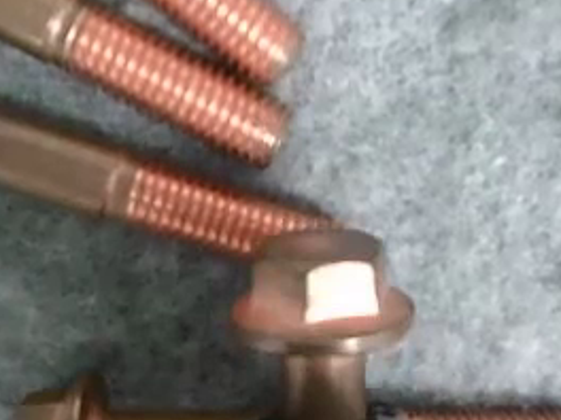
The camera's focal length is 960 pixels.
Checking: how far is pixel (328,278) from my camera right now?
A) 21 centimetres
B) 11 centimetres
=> B) 11 centimetres
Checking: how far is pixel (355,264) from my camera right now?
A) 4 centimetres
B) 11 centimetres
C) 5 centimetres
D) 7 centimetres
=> B) 11 centimetres
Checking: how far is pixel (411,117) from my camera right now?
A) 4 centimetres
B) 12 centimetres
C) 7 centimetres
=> B) 12 centimetres
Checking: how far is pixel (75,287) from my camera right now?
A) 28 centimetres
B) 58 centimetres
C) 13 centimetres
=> C) 13 centimetres
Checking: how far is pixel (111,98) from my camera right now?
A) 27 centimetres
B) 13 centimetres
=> B) 13 centimetres
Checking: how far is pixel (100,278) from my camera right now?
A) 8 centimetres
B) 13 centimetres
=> B) 13 centimetres
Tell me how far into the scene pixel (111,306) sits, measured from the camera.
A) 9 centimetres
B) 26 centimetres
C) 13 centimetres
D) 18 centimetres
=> C) 13 centimetres
